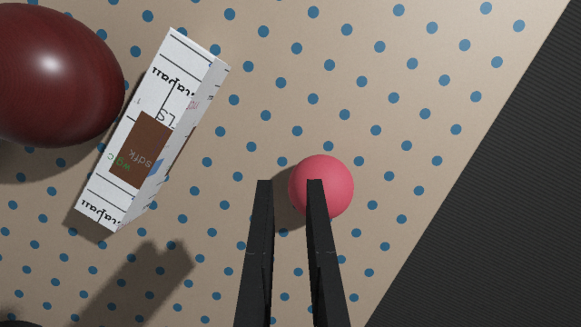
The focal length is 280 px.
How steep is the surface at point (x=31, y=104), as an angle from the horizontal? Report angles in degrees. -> 37
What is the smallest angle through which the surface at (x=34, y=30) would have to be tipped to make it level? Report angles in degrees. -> 50
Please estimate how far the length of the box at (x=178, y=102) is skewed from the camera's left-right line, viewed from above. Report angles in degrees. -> 56
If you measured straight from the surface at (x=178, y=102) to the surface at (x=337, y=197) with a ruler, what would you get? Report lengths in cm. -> 9.9
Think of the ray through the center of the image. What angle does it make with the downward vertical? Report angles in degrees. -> 11
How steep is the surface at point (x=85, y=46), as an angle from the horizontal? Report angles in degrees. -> 76
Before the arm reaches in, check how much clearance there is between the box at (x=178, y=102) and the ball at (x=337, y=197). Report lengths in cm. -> 6.7
